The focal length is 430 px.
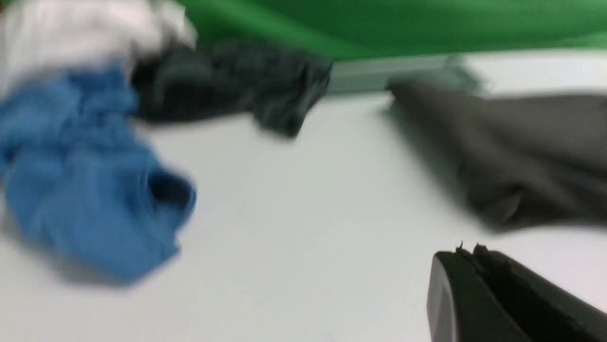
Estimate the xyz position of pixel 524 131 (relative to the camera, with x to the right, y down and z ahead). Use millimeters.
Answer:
(196, -40, 385)

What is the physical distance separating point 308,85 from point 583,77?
37.9 cm

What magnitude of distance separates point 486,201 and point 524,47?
45.0 cm

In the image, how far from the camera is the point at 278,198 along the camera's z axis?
389 millimetres

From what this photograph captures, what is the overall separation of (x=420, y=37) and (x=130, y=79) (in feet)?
1.389

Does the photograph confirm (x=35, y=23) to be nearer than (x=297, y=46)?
Yes

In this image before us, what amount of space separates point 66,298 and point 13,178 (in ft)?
0.399

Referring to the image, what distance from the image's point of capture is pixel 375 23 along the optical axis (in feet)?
2.096

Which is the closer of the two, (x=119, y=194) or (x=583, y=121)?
(x=119, y=194)

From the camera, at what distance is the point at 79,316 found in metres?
0.291

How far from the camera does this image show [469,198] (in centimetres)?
36.0

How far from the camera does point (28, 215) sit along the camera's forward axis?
1.130ft

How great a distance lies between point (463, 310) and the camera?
0.292 ft

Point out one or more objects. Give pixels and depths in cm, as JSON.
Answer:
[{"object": "shirt", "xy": [531, 152], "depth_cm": 36.6}]

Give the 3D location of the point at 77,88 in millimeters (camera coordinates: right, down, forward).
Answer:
(-252, -97, 475)

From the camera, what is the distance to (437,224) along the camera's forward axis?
1.160ft

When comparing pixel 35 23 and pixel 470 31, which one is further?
pixel 470 31

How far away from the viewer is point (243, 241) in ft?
1.134
